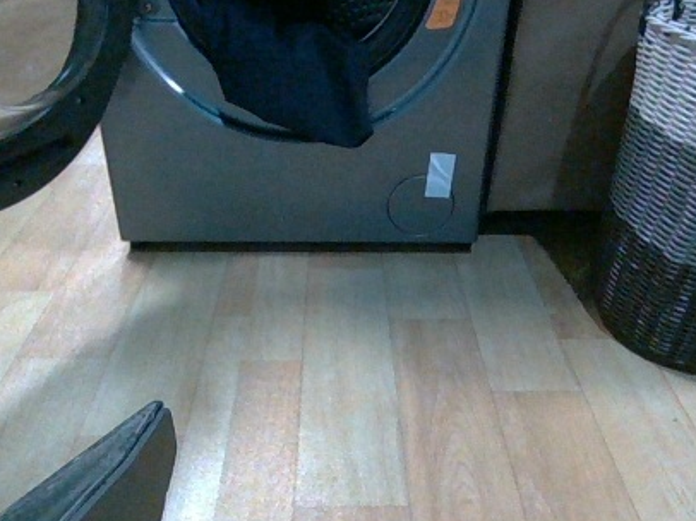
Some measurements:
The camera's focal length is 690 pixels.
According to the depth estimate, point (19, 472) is 793 millimeters from the camera.
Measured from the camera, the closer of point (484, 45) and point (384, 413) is point (384, 413).
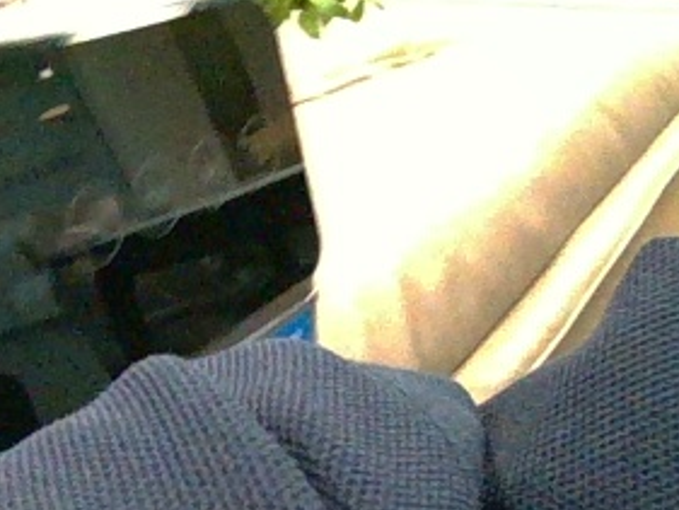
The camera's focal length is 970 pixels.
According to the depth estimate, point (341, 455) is 76 millimeters from the camera.
